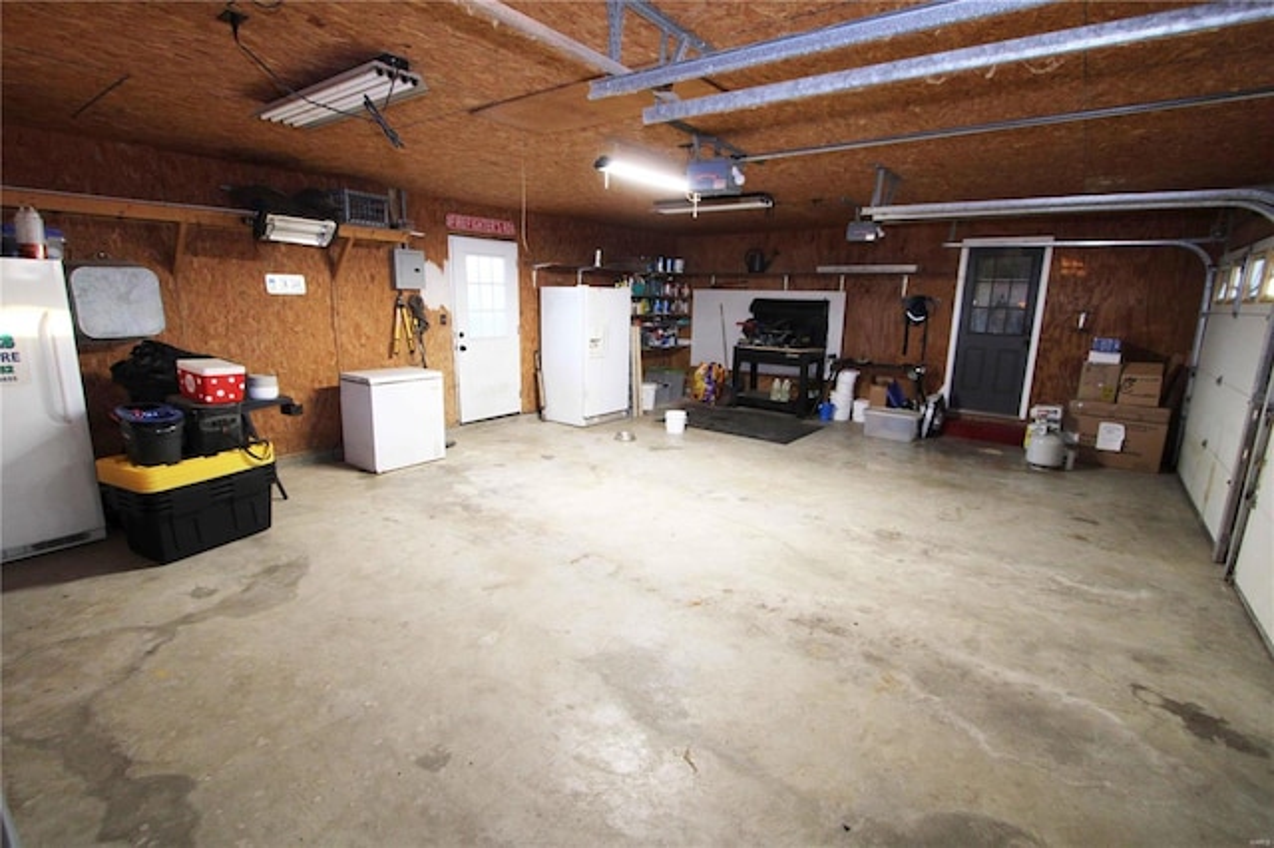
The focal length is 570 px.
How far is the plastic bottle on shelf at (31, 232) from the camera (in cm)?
309.2
